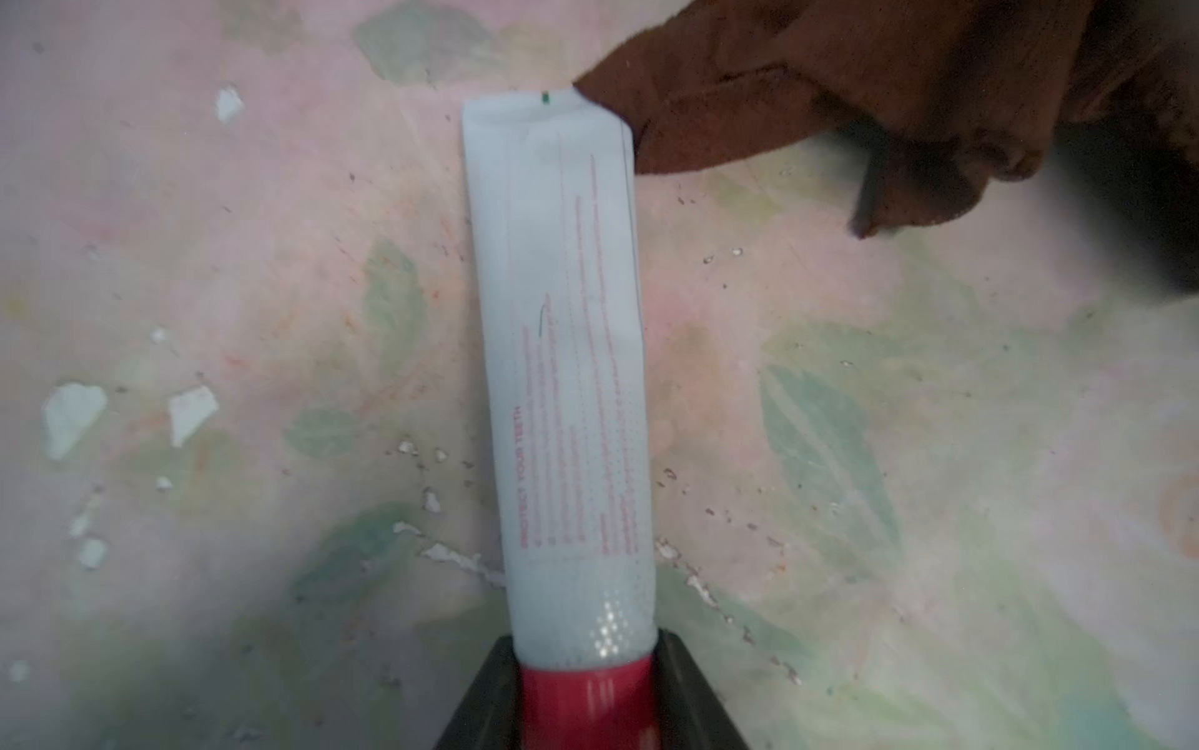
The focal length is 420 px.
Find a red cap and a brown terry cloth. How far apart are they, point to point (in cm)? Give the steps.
Red cap: at (593, 709), depth ~ 7.7 cm
Brown terry cloth: at (968, 76), depth ~ 9.3 cm
Offset across the image ~ 14.6 cm
Depth offset = 9.3 - 7.7 = 1.6 cm
Total distance = sqrt(offset across the image**2 + depth offset**2) = sqrt(14.6**2 + 1.6**2) = 14.7 cm
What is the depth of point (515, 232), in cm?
10.5
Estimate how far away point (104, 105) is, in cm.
13.5
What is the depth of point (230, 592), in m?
0.107
